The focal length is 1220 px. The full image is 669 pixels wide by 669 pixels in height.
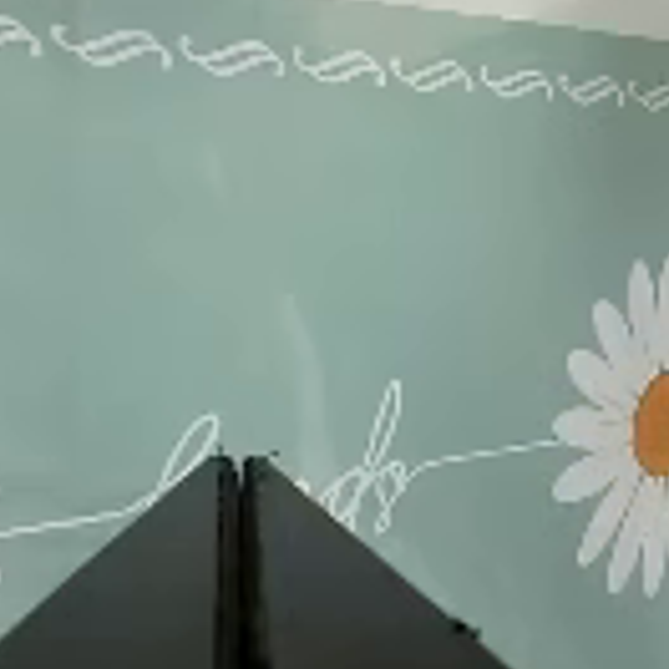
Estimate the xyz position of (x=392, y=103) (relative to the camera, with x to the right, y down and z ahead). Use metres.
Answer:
(0.016, -0.066, 0.347)

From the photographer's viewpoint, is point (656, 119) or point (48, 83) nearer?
point (48, 83)

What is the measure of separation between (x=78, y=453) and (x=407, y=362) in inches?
4.28

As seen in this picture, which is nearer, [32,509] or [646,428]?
[32,509]

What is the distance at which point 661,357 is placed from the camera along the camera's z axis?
436 millimetres

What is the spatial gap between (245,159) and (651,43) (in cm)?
17.1

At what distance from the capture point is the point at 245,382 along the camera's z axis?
12.74 inches

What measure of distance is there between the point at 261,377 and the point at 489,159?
10.4cm

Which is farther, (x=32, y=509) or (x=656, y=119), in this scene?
(x=656, y=119)

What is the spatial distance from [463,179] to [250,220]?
7.9cm

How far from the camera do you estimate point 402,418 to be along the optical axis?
1.184 feet

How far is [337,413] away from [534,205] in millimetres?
98

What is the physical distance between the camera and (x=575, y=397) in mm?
409

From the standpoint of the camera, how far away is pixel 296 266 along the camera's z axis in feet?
1.084

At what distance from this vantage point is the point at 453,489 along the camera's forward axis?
377 millimetres

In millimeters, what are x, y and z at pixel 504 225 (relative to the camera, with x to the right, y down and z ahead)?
(52, -34, 380)

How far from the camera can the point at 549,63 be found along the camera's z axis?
38.6 centimetres

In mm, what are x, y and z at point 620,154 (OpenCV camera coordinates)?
(95, -60, 412)

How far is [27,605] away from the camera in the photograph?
289mm

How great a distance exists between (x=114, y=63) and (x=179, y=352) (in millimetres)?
74

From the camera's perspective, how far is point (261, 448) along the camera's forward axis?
0.329 metres
